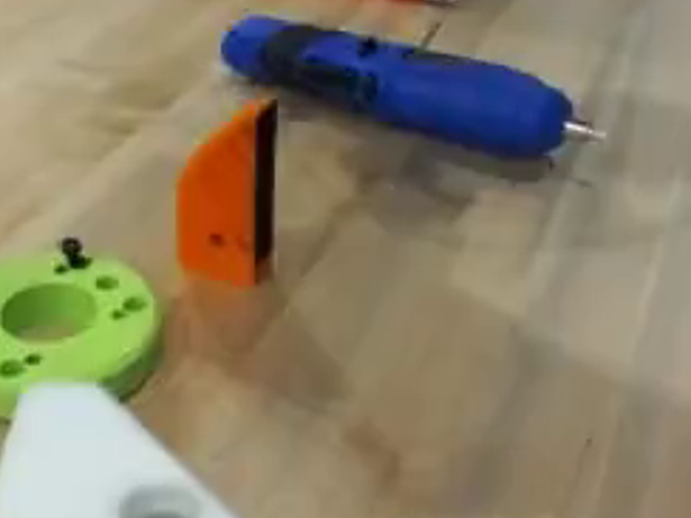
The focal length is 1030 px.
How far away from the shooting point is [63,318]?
1.385ft

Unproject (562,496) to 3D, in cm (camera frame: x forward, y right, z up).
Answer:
(37.5, 7.7, -8.5)

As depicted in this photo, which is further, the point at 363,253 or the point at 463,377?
the point at 363,253

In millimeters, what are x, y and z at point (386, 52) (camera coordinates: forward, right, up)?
(574, 22, 115)

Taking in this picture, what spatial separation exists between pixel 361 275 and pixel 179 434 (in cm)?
12.7

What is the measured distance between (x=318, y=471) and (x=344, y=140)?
244 mm

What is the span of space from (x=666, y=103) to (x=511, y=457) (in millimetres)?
329

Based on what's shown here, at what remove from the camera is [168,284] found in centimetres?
45.7

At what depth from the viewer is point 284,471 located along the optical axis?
37.4 centimetres

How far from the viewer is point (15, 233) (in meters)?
0.481

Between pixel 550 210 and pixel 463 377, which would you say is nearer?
pixel 463 377

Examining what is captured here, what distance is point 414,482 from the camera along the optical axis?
0.374 meters

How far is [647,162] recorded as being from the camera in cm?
57.4

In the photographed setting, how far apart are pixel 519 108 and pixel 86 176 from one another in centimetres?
22.7

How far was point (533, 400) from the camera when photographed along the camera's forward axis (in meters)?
0.413

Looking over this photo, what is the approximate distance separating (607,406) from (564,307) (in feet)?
0.203

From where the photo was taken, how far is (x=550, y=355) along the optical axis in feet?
1.433

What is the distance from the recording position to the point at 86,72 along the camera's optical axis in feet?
2.034

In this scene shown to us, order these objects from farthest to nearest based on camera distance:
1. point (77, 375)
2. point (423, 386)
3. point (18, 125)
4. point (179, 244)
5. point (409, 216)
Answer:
point (18, 125)
point (409, 216)
point (179, 244)
point (423, 386)
point (77, 375)

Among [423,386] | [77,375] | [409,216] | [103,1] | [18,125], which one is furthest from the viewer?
[103,1]

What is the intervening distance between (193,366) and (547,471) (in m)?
0.143

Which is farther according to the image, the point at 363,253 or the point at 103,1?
the point at 103,1

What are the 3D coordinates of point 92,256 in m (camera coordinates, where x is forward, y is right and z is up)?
(0.471, -0.117, 0.001)
